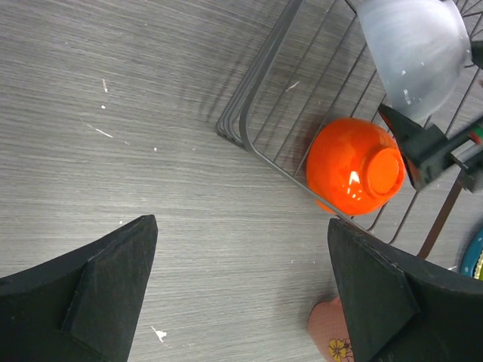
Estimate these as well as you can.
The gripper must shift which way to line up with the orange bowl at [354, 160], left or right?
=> Should be right.
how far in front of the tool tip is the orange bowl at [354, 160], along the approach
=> Something like 13.8cm.
